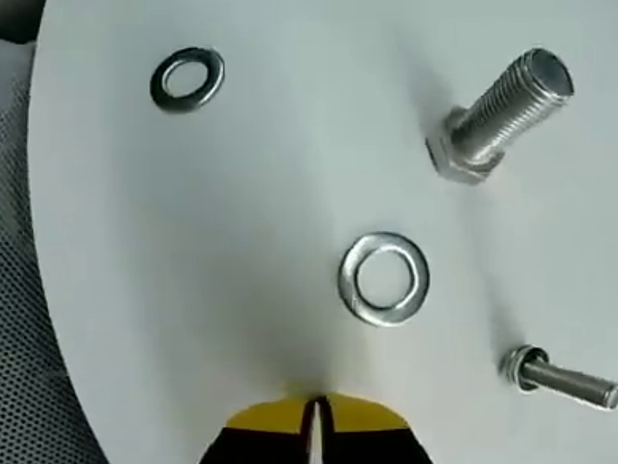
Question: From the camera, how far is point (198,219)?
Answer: 5.2 in.

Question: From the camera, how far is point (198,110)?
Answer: 5.5 in.

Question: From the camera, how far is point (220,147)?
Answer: 5.4 in.

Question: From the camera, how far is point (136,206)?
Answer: 5.3 in.

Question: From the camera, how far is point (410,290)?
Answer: 5.1 in.

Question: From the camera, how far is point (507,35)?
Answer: 6.0 in.

